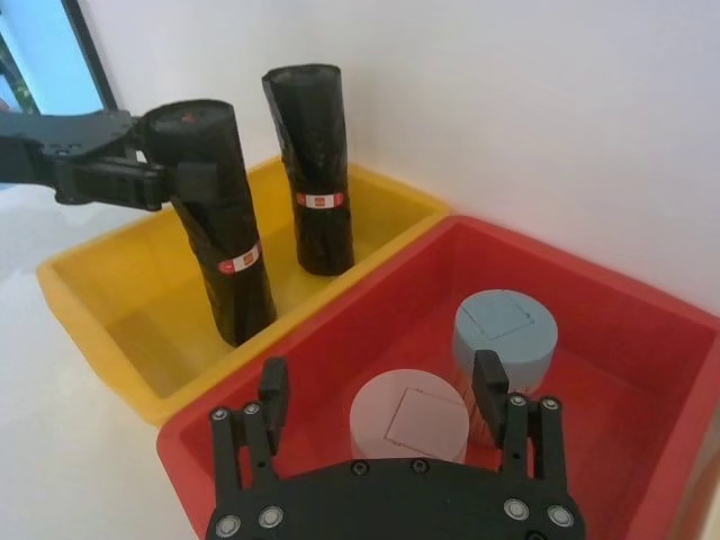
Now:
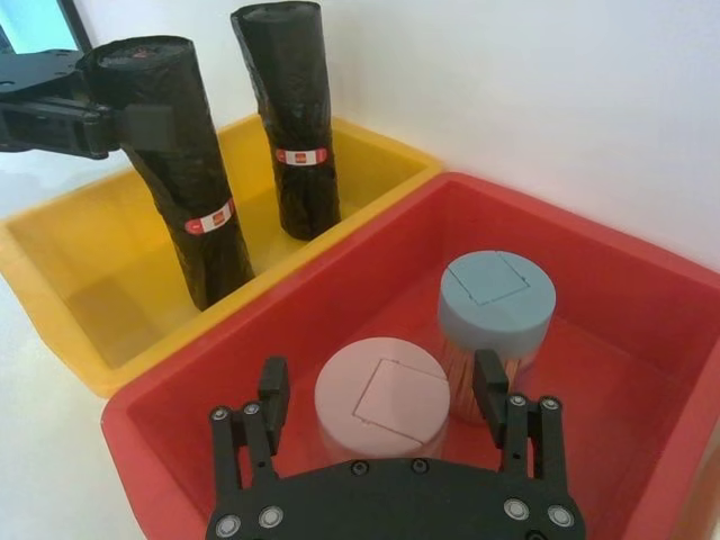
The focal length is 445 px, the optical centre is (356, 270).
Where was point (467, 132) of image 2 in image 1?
[473, 180]
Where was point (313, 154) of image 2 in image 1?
[331, 198]
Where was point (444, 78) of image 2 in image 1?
[452, 133]
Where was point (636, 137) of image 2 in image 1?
[623, 190]
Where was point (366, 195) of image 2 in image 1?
[377, 233]
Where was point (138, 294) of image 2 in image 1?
[167, 327]
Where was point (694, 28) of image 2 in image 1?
[667, 105]
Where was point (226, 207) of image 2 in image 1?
[255, 248]
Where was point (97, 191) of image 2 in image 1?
[132, 232]
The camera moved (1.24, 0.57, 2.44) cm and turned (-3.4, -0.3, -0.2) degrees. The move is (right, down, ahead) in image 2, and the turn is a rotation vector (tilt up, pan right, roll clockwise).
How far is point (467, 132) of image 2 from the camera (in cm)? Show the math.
Same point in image 1: (473, 180)
Lens distortion: small
With the camera's turn undone = (473, 180) rotated by (3.4, 0.3, 0.2) degrees = (478, 152)
Shift in y = 152 - 132 = 20 px
Pixels from centre = 152 - 270 = -118 px
Depth = (focal length · move down - pixels from centre · move ahead) / shift = (445 · 0.57 - (-118) · 2.44) / 20 = (253.65 - (-287.92)) / 20 = 541.57 / 20 = 27.1 cm
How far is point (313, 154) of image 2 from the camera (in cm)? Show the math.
Same point in image 1: (331, 198)
Lens distortion: small
With the camera's turn undone = (331, 198) rotated by (3.4, 0.3, 0.2) degrees = (333, 171)
Shift in x = 333 - 313 = 20 px
Pixels from centre = 333 - 356 = -23 px
Depth = (focal length · move right - pixels from centre · move ahead) / shift = (445 · 1.24 - (-23) · 2.44) / 20 = (551.8 - (-56.12)) / 20 = 607.92 / 20 = 30.4 cm
